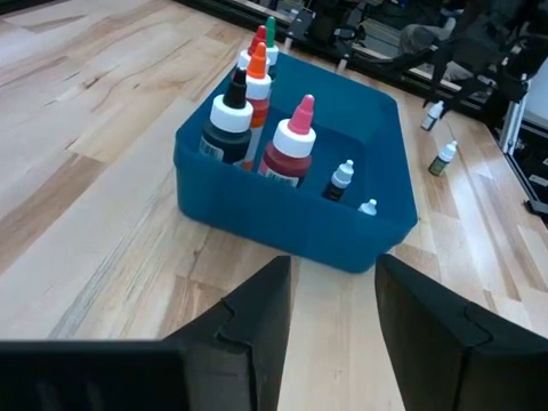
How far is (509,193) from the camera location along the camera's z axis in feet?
1.663

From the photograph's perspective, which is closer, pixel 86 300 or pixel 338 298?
pixel 86 300

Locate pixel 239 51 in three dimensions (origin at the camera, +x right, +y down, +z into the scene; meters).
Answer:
(-0.054, -0.244, 0.595)

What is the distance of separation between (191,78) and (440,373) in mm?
482

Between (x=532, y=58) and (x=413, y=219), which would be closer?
(x=413, y=219)

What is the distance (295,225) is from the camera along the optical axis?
0.928 feet

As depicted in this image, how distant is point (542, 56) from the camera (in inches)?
24.31

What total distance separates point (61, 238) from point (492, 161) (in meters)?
0.602

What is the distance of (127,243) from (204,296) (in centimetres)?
6.8

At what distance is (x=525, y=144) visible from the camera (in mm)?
717

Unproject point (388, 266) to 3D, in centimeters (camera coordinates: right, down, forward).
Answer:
(3.0, 1.6, 9.3)

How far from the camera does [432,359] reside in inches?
2.63

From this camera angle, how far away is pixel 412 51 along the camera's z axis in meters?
0.670

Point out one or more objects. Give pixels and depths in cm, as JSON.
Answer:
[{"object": "tray", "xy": [312, 217], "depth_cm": 27.3}]

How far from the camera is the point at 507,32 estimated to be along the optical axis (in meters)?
0.461

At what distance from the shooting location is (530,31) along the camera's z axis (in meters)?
0.464

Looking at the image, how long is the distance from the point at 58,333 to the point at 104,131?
202 mm

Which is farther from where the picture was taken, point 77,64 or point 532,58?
point 532,58
